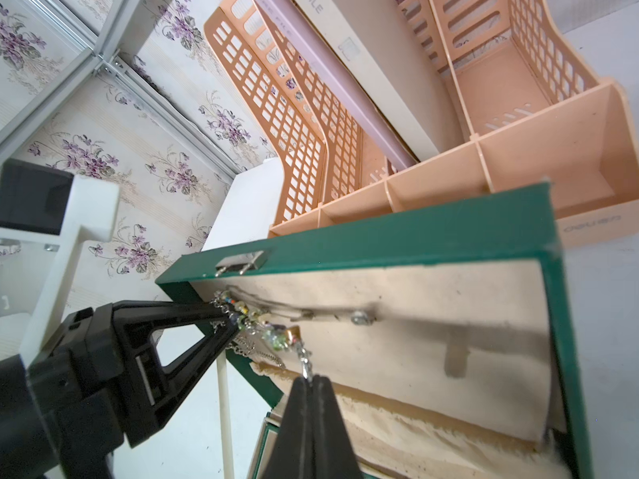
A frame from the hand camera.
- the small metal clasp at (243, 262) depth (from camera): 0.123 meters
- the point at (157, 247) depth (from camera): 0.639 meters
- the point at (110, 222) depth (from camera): 0.137 meters
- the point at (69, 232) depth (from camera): 0.125 meters
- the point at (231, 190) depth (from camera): 0.740 meters
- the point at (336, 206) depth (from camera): 0.300 meters
